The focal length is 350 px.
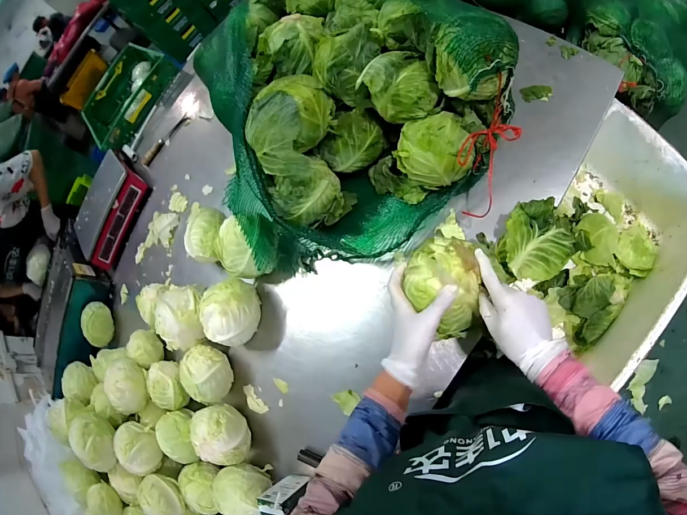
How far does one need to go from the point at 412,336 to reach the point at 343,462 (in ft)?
0.57

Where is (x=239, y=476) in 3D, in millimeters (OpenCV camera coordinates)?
(-230, 408, 555)

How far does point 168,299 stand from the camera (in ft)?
2.15

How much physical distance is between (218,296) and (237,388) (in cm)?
22.4

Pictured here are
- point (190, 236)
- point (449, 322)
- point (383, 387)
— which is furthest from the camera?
point (190, 236)

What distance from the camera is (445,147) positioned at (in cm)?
49.5

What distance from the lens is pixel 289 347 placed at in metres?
0.67

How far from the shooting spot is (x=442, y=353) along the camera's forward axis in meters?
0.56

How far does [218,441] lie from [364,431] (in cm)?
35.7

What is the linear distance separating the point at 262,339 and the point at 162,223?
1.497 ft

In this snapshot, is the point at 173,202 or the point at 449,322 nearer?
the point at 449,322

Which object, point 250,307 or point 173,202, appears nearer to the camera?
point 250,307

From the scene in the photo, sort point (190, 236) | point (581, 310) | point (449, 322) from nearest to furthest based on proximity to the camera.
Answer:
point (449, 322)
point (190, 236)
point (581, 310)

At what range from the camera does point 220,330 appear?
599 millimetres

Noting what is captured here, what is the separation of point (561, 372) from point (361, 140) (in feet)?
1.57

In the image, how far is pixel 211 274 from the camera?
2.539 ft

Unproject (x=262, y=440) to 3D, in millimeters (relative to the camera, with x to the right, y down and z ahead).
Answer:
(-190, 373, 648)

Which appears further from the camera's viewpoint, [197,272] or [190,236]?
[197,272]

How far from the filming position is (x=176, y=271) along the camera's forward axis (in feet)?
2.77

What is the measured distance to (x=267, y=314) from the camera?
69.2 centimetres

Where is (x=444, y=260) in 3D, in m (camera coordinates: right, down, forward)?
(0.121, 0.003, 0.404)

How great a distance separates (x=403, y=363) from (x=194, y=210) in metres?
0.68

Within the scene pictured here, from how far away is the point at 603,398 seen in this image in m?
0.27
